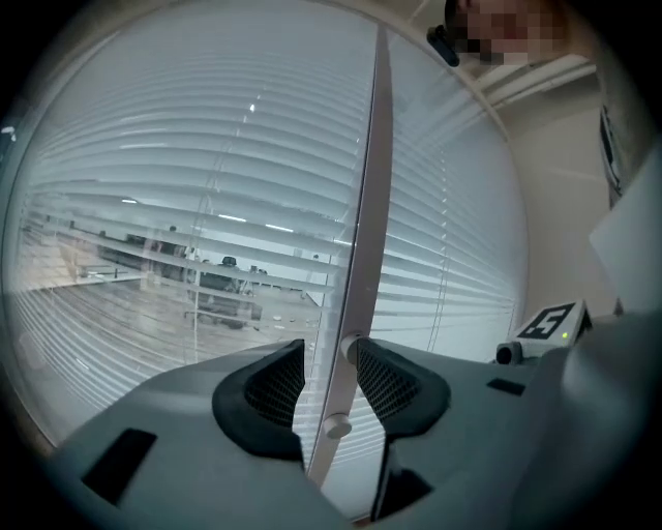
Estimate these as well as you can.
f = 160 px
Q: Which is closer to the camera if you compare point (x=252, y=276) and point (x=446, y=160)?
A: point (x=252, y=276)
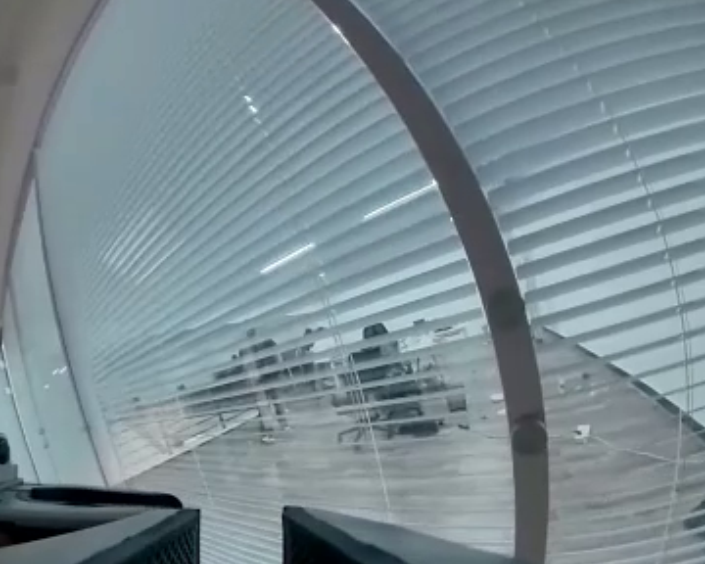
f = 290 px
Q: Which is closer to the camera if you compare point (x=132, y=326) and point (x=47, y=124)?
A: point (x=132, y=326)
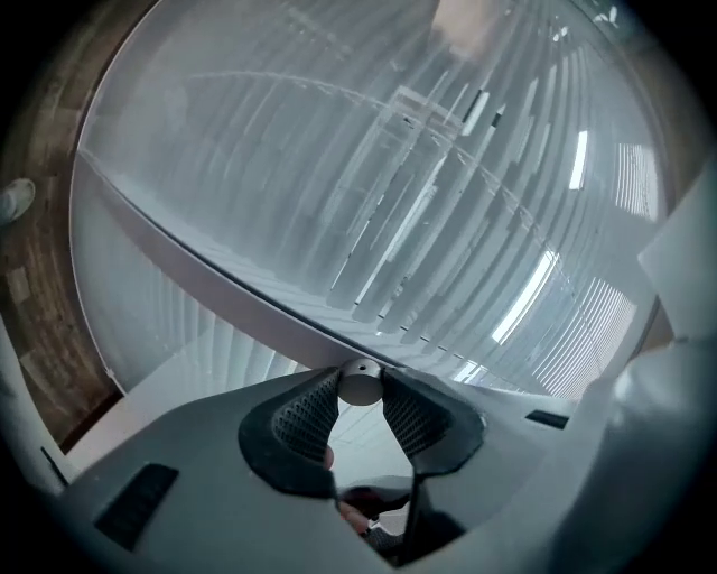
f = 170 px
Q: Which is closer to the camera if you compare point (x=282, y=197) and point (x=444, y=359)?
A: point (x=282, y=197)
